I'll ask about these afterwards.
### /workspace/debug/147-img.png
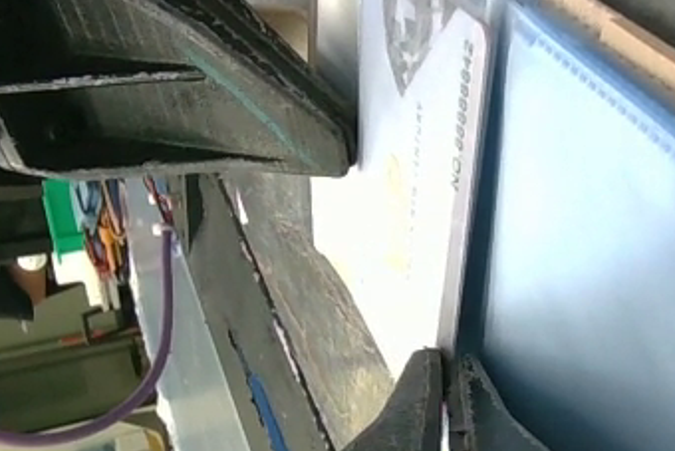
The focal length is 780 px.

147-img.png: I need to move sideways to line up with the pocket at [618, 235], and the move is 2.2 cm to the right.
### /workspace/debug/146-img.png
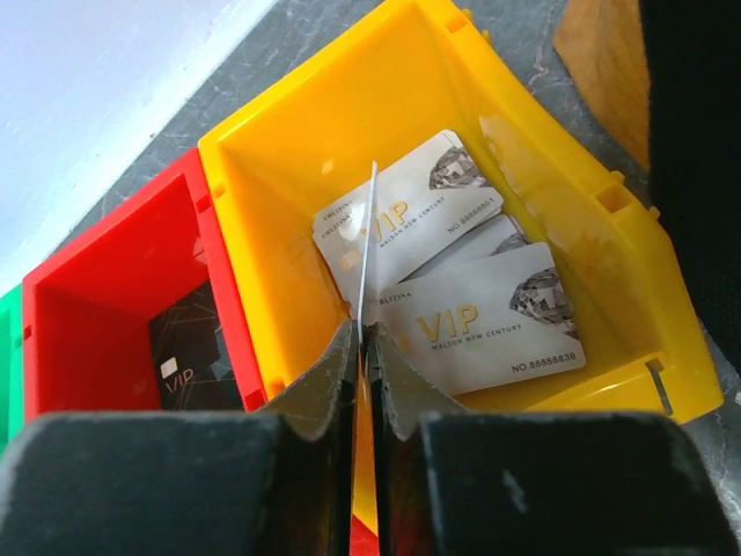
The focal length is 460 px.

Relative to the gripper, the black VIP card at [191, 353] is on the left.
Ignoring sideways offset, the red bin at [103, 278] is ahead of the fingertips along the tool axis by 7.1 cm.
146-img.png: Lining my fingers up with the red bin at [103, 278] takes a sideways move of 13.6 cm to the left.
